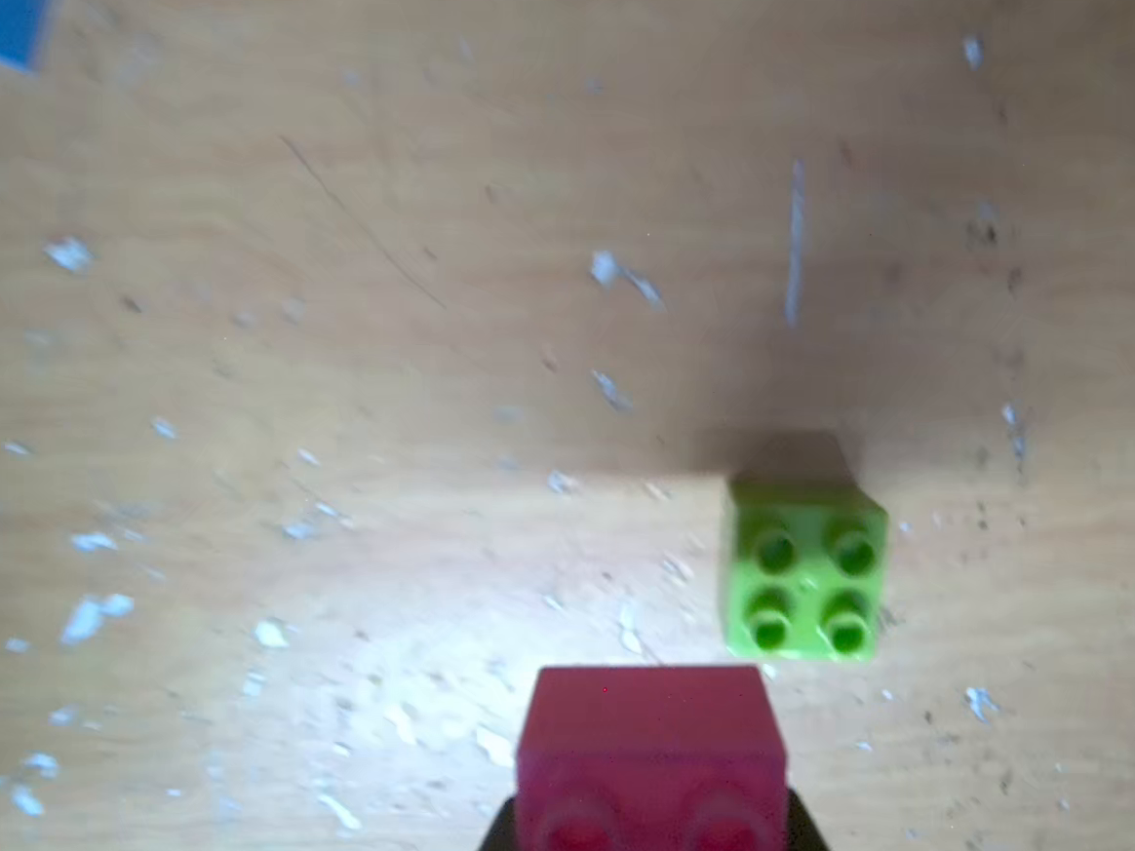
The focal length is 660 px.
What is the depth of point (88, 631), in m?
0.162
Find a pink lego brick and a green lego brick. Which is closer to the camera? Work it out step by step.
Pink lego brick: pixel (652, 755), depth: about 6.9 cm
Green lego brick: pixel (808, 536), depth: about 13.5 cm
Depths: 6.9 < 13.5
Answer: pink lego brick
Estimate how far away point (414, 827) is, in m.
0.171
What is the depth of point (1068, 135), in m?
0.139
